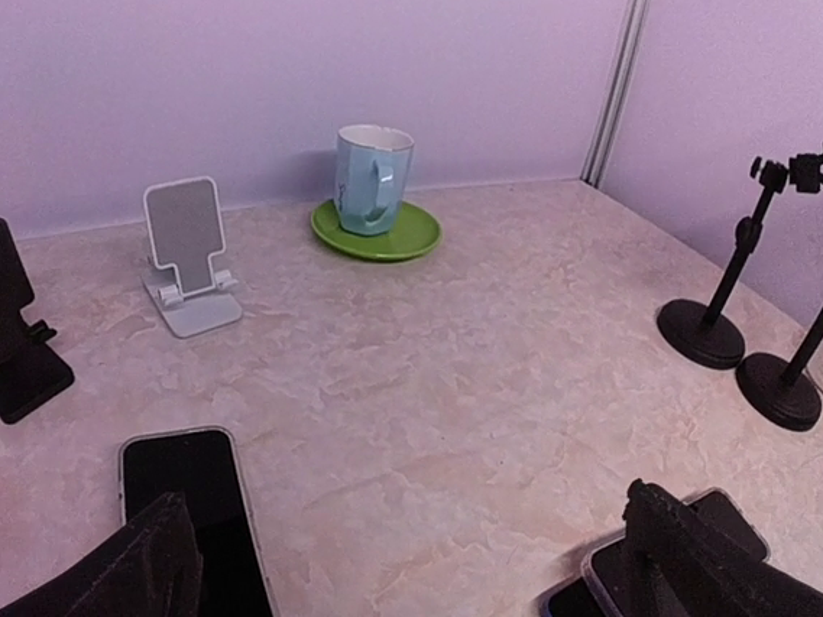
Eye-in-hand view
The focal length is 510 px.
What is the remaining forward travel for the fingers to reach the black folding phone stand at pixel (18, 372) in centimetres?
Around 18.1 cm to go.
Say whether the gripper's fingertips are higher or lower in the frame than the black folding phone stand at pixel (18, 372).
The gripper's fingertips are lower in the frame.
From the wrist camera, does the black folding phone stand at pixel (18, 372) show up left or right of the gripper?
Left, as far as I can tell.
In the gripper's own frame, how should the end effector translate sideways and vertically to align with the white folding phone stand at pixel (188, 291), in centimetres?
Shift 18.0 cm left and 10.5 cm down.
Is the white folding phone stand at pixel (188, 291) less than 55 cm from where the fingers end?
yes
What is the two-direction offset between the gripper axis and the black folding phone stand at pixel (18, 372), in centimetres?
You'd move 29.5 cm left and 11.7 cm down.
